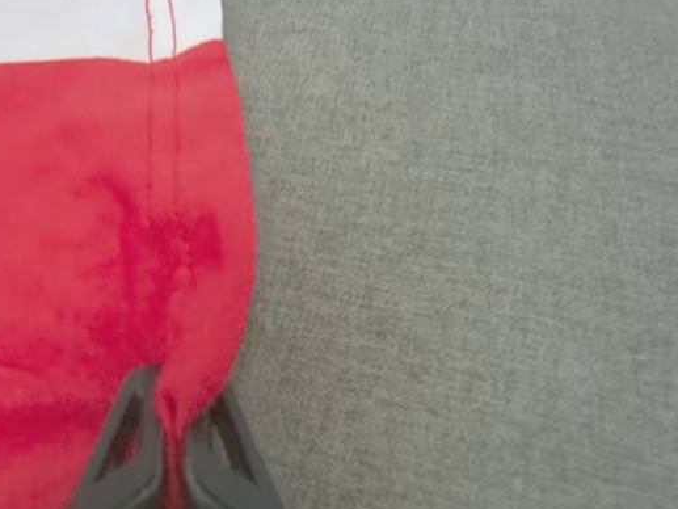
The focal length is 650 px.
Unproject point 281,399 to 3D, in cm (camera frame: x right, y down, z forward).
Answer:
(-0.9, 2.3, 10.3)

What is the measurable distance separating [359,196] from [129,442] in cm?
7.0

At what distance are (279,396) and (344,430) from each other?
0.037 ft

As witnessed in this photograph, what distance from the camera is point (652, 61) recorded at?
0.563ft

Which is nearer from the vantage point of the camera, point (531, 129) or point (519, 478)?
point (519, 478)

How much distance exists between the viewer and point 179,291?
0.103 metres

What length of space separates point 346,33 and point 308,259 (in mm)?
70

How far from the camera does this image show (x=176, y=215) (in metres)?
0.111

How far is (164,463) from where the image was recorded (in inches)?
3.02

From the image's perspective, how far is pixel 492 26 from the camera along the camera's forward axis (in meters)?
0.174

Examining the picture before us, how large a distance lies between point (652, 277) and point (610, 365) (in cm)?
2.2

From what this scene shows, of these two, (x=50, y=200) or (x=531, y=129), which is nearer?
(x=50, y=200)

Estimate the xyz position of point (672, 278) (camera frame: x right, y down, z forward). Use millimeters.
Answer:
(58, 5, 129)

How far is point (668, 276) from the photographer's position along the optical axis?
129 millimetres

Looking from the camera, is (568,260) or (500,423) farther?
(568,260)

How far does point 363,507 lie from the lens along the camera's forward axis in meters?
0.095

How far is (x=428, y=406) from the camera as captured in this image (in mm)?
107

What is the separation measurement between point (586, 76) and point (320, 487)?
11.6cm

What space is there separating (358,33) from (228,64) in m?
0.039

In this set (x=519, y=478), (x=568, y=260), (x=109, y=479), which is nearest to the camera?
(x=109, y=479)

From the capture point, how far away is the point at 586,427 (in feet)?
0.358

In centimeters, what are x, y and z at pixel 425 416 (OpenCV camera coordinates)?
(1.3, 2.6, 10.5)

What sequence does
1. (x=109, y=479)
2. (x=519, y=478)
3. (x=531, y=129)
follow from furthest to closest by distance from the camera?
(x=531, y=129)
(x=519, y=478)
(x=109, y=479)
